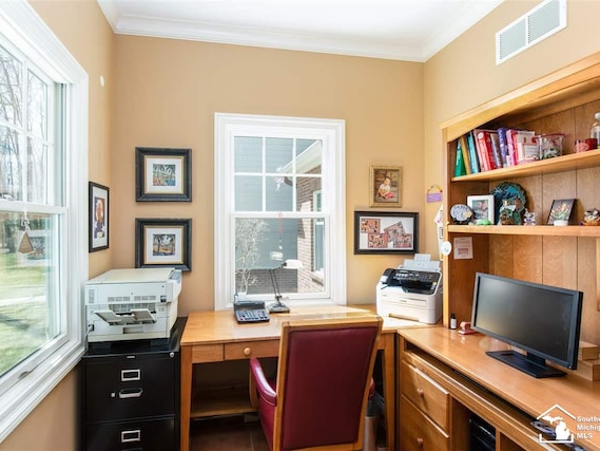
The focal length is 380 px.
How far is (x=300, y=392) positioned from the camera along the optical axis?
1767 millimetres

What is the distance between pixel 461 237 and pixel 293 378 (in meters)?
1.38

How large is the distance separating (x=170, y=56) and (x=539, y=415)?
2.97m

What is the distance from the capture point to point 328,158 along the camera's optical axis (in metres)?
3.09

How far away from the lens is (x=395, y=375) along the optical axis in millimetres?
2343

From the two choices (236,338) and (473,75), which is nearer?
(236,338)

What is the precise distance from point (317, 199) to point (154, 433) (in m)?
1.95

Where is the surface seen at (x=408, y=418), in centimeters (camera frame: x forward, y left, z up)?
(217, -62, -111)

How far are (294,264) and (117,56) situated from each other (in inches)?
77.3

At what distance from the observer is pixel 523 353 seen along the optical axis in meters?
1.90

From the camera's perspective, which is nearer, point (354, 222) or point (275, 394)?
point (275, 394)

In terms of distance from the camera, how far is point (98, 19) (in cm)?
233

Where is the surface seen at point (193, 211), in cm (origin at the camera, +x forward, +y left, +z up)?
(279, 79, 10)

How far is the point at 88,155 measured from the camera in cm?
214

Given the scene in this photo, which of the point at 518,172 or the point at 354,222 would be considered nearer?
the point at 518,172

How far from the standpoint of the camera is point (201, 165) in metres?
2.81

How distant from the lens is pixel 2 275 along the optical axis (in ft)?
4.75

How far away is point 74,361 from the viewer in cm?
193

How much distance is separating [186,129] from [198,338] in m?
1.52

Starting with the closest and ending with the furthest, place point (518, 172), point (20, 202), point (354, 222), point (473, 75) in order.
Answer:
point (20, 202) → point (518, 172) → point (473, 75) → point (354, 222)

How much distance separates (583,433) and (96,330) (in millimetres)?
2168

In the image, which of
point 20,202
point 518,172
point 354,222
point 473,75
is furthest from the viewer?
point 354,222

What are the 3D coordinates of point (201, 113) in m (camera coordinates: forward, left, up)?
(2.81, 0.73, 0.83)
